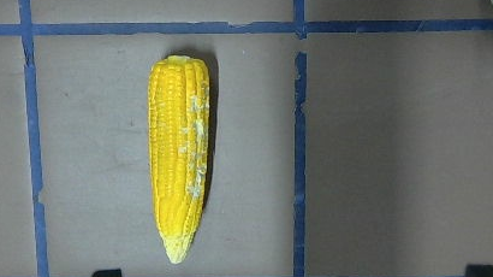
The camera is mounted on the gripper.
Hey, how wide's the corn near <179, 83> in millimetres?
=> about 47 mm
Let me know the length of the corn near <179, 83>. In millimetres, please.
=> about 184 mm
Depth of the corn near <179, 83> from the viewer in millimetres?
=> about 448 mm
